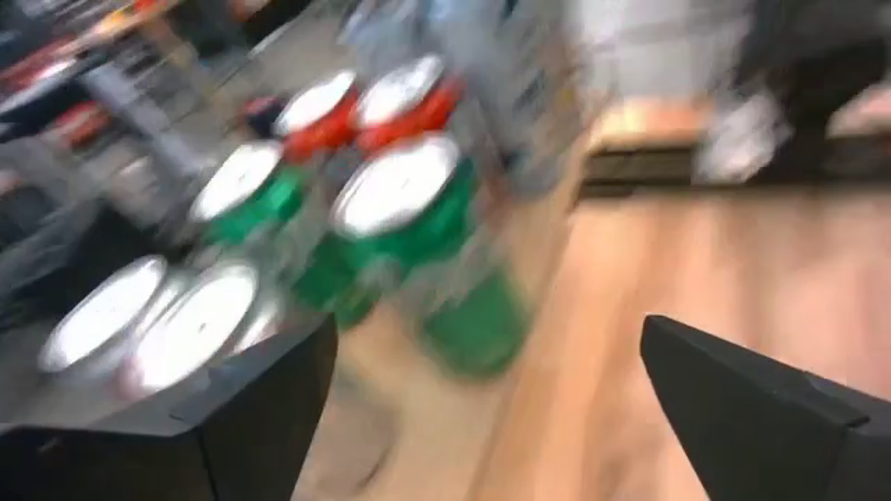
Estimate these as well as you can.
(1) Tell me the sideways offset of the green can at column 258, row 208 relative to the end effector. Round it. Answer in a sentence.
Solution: For the fingers to line up with the green can at column 258, row 208, the hand should shift 12 cm to the left.
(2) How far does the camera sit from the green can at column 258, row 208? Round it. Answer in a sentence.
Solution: The green can at column 258, row 208 appears at a camera distance of 25 cm.
